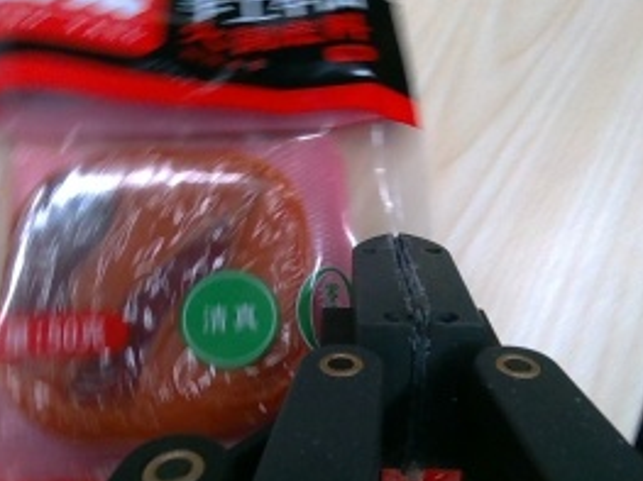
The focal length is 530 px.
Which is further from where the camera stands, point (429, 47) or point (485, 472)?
point (429, 47)

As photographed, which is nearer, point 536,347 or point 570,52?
point 536,347

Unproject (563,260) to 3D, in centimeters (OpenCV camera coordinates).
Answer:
(6.1, 0.5, 13.1)

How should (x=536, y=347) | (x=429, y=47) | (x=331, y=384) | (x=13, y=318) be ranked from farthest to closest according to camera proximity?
(x=429, y=47), (x=536, y=347), (x=13, y=318), (x=331, y=384)

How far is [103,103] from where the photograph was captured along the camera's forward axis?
0.123 metres

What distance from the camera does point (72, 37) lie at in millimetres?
130

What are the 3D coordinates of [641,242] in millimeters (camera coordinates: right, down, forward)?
(84, 1, 134)

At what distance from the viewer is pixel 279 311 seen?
0.103m

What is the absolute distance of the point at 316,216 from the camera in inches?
4.52

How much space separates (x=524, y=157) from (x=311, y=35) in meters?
0.064

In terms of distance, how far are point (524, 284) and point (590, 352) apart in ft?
0.073

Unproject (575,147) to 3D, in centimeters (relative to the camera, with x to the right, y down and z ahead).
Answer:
(7.0, -2.5, 14.2)

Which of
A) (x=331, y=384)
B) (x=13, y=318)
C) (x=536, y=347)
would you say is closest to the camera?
(x=331, y=384)

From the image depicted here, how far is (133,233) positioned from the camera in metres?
0.105

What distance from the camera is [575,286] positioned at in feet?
0.422

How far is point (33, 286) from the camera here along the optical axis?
10.0 cm

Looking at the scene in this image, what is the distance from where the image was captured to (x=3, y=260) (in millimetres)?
100

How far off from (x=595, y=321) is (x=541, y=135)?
0.170 feet

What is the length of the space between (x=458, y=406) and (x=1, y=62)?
12.7cm

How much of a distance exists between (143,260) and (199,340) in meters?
0.019

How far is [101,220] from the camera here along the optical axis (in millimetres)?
106
